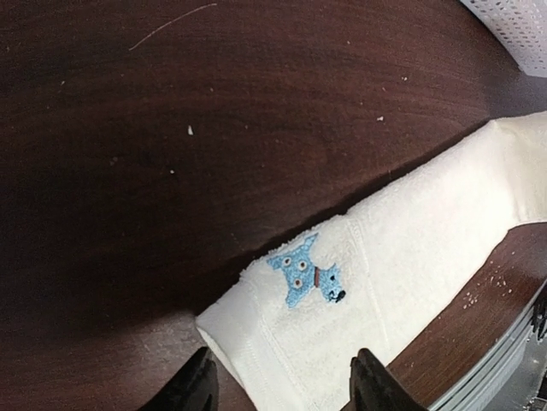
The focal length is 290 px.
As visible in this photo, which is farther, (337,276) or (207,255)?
(337,276)

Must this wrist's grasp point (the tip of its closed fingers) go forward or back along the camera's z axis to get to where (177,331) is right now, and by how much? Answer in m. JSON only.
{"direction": "forward", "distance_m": 0.039}

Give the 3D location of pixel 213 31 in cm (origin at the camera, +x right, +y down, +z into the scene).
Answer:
(-3.6, -9.7, 13.0)

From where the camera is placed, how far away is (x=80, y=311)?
0.365 ft

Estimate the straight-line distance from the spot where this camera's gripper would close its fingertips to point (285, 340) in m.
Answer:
0.06

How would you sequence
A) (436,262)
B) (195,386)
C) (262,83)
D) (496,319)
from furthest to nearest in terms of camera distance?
(496,319), (436,262), (262,83), (195,386)

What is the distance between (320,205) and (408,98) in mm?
113

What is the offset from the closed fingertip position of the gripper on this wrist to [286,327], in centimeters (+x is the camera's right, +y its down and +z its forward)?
(0.2, 0.8, 5.5)

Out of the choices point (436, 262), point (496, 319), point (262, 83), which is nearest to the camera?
point (262, 83)

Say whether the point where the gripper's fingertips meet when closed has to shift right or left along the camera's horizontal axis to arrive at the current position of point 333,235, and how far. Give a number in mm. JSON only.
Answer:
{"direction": "right", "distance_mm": 28}

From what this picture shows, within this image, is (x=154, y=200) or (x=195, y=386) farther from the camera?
(x=154, y=200)

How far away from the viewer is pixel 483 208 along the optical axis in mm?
225

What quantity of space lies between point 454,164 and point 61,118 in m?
0.27

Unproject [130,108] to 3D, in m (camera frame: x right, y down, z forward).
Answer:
(-0.071, -0.050, 0.117)

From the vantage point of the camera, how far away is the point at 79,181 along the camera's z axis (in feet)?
0.36

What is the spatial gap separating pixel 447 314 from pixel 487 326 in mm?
116

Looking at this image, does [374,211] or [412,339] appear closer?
[374,211]

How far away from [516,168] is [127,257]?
1.122 ft

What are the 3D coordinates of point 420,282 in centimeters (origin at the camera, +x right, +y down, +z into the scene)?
(10.3, 5.0, 19.2)

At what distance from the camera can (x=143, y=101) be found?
11.9 cm

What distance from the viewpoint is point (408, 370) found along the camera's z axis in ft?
0.68

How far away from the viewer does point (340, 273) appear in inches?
6.29

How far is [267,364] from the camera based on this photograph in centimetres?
14.1

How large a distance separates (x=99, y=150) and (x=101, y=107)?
0.068 ft

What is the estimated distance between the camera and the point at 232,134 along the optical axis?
0.454 feet

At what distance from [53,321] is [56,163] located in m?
0.08

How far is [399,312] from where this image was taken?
0.608ft
